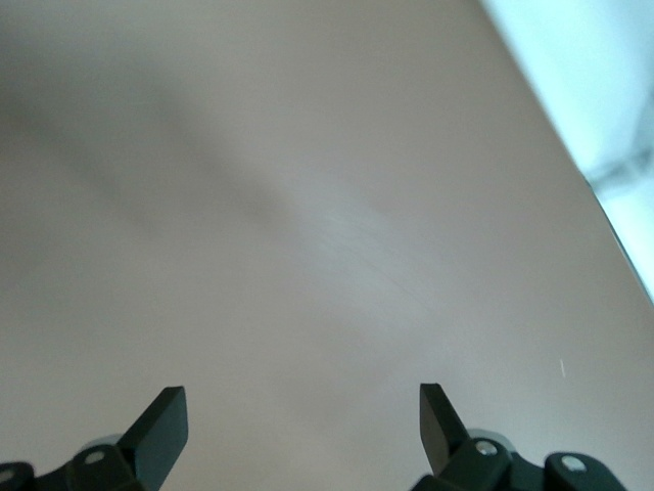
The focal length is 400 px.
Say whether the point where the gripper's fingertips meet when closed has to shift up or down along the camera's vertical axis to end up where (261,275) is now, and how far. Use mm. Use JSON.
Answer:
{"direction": "up", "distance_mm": 33}

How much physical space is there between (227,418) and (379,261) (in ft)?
0.728

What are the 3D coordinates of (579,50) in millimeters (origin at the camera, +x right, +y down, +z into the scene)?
(239, -187, 374)

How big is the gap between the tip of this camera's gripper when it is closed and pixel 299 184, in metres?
0.229

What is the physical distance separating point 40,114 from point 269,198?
7.51 inches

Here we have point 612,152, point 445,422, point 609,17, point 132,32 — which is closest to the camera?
point 445,422

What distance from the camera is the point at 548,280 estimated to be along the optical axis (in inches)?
16.97

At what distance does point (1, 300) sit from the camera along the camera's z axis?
1.102 ft

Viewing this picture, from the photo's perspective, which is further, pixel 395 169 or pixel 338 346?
pixel 338 346

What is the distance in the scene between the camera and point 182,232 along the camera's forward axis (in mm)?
351

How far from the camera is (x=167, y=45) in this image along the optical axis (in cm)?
31.5

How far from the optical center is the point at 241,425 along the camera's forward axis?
40.4 cm

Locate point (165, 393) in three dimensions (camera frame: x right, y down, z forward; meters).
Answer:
(-0.059, 0.052, 0.141)

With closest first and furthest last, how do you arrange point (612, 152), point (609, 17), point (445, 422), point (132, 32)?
point (445, 422), point (132, 32), point (609, 17), point (612, 152)

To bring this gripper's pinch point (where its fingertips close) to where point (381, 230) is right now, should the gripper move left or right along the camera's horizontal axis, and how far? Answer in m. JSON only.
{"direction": "right", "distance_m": 0.061}

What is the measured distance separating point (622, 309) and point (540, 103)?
0.867ft

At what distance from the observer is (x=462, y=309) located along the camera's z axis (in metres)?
0.420

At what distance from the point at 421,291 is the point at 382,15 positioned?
0.258 meters

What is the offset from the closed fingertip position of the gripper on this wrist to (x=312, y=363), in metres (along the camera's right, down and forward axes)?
(-0.007, 0.059, 0.239)

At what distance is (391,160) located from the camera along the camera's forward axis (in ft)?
1.214

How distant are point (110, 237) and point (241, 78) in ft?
0.582

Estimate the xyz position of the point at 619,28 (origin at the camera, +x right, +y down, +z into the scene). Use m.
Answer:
(0.272, -0.205, 0.368)

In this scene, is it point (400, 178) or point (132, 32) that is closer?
point (132, 32)

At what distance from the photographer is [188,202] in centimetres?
34.6

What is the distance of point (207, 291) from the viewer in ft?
1.204

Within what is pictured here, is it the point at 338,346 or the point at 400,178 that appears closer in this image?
the point at 400,178

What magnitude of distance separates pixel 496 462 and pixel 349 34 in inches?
13.34
